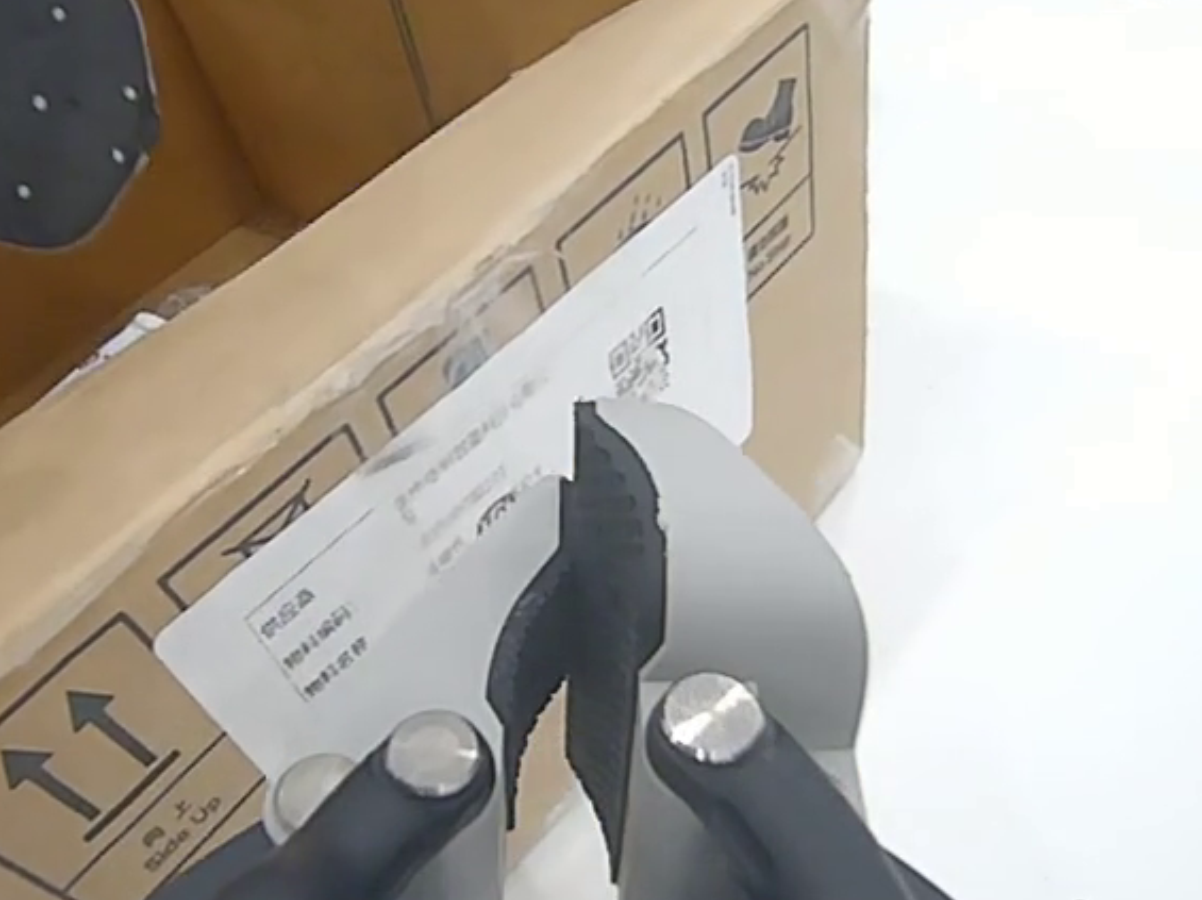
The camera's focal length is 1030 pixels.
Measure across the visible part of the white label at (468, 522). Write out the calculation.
Real span ≈ 12.6 cm
Edge pixels: (221, 730), (746, 289)
Apparent span = √((746 − 221)² + (730 − 289)²) = 686 px
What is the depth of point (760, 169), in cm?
19.2
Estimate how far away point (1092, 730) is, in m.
0.246
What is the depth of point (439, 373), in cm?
15.2
